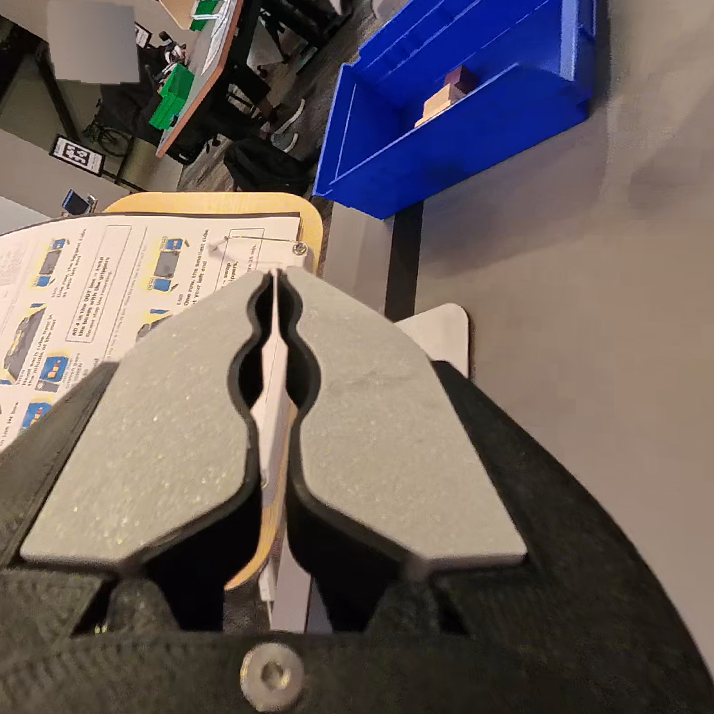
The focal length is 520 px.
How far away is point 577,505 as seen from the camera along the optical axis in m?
0.08

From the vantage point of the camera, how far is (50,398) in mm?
408

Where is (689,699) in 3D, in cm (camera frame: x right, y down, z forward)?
(3.1, 3.3, 6.0)

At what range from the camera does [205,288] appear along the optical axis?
437 mm

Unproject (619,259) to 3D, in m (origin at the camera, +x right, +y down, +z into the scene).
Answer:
(0.186, -0.077, 0.415)

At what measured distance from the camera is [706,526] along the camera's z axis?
33.2 centimetres

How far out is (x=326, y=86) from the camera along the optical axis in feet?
9.41

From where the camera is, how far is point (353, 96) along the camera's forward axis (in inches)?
26.44

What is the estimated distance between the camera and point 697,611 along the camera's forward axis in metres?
0.32

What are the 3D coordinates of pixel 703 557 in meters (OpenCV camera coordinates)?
(0.181, 0.105, 0.329)

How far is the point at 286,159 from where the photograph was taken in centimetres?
254.8

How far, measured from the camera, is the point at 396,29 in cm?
61.1
